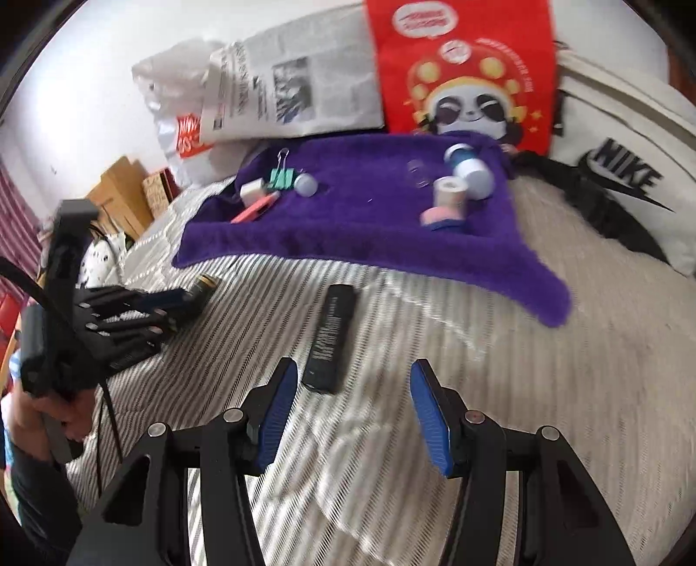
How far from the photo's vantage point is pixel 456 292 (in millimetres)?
182

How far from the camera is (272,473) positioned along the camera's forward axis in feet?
0.417

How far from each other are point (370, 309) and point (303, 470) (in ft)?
0.381

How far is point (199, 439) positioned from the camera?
2.58 inches

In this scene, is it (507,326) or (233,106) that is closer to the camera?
(507,326)

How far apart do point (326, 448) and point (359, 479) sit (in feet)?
0.087

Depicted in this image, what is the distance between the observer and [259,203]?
289 mm

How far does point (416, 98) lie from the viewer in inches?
10.52

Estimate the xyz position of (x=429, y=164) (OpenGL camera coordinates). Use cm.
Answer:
(9.5, 16.4, -29.5)

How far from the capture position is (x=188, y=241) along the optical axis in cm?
26.1

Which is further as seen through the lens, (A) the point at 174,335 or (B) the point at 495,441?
(A) the point at 174,335

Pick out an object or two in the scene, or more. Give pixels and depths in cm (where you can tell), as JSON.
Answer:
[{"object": "red panda bag", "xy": [466, 65]}, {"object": "newspaper", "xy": [296, 87], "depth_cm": 29.2}, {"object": "green binder clip", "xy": [281, 177], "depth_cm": 32.1}, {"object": "white Nike bag", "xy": [627, 174]}]

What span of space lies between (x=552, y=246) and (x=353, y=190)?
220 mm

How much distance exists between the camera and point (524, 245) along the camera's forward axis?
14.8 centimetres

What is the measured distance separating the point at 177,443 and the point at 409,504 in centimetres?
11.4

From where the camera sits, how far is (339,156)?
1.111 feet

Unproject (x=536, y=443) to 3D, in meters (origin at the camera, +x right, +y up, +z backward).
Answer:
(0.057, -0.046, -0.059)
